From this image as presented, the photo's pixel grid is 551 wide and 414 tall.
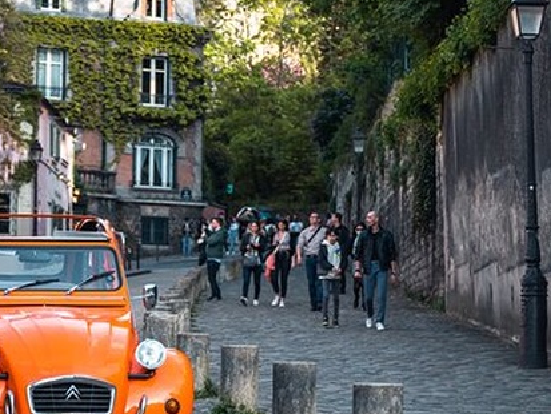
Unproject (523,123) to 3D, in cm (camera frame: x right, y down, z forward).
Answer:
(322, -108, 2090)

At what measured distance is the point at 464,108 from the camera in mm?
26162

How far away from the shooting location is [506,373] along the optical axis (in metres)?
17.4

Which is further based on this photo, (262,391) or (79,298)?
(262,391)

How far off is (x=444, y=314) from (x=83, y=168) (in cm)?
4134

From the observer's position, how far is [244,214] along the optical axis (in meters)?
49.2

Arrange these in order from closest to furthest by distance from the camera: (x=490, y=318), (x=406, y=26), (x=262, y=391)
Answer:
(x=262, y=391), (x=490, y=318), (x=406, y=26)

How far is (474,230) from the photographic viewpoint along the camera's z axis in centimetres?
2549

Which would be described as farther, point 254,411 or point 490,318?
point 490,318

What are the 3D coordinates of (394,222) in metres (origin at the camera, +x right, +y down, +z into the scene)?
(2.82, 0.36, 38.15)

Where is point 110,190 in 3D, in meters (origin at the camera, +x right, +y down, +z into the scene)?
(-7.12, -0.72, 68.58)

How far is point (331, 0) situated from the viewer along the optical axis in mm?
37834

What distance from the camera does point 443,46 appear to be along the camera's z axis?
26.5 meters

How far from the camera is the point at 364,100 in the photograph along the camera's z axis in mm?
43571

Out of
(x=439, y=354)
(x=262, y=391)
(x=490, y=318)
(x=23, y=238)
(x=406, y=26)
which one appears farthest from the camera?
(x=406, y=26)

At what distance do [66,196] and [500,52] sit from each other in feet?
136

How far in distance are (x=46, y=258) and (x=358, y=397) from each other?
2.69 metres

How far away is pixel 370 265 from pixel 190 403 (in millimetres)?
14105

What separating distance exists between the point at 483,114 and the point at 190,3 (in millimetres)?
47009

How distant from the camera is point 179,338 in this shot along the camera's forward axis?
16005 mm

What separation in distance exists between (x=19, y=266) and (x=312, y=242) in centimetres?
1639

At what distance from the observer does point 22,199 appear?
54630mm

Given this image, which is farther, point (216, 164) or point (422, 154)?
point (216, 164)
